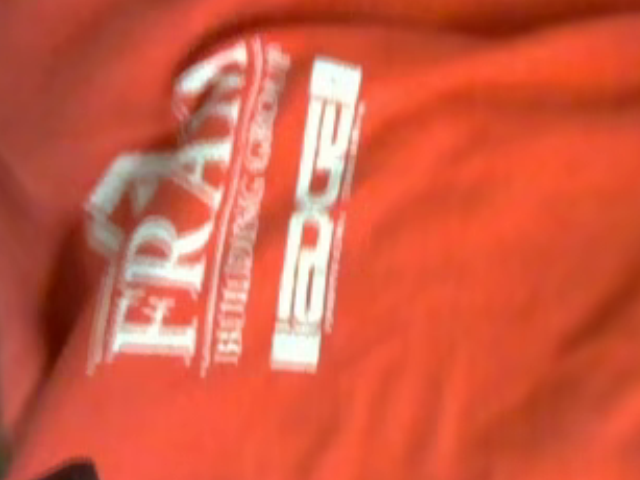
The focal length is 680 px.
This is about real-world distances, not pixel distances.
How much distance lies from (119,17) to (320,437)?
0.151 m

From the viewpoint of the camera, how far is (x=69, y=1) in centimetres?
23.9

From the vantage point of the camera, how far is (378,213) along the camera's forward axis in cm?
22.3

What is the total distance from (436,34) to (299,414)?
0.134m

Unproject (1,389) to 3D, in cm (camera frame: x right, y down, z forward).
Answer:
(-9.7, 4.7, 22.8)

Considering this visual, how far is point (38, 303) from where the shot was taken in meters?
0.230

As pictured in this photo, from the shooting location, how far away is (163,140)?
232 mm

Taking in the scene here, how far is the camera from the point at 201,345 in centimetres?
22.0

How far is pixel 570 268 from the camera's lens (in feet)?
0.711

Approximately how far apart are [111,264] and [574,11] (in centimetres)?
17.6

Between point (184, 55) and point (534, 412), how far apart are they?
16.5cm

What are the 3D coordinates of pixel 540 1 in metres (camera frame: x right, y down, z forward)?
(0.077, -0.083, 0.227)

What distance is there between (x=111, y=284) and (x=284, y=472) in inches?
3.14

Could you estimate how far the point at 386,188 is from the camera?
224mm

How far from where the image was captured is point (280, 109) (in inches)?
9.00

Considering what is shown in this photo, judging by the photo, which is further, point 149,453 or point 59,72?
point 59,72

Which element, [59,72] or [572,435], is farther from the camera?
[59,72]

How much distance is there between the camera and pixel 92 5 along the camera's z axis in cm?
23.8

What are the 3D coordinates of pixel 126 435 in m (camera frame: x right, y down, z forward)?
(-0.057, 0.059, 0.216)

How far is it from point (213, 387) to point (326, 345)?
0.037 meters
